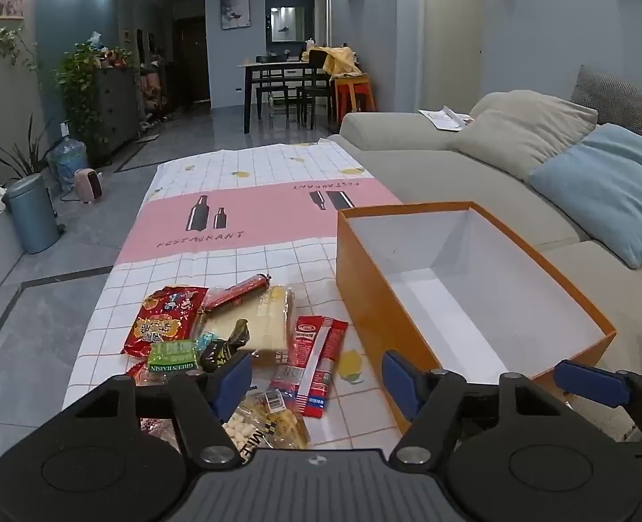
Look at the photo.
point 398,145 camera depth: 45.2 inches
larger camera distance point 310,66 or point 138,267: point 310,66
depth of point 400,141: 45.3 inches
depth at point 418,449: 2.3 inches
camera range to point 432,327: 15.6 inches
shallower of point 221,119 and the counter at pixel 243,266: the counter at pixel 243,266
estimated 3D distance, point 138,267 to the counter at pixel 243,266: 7.3 inches
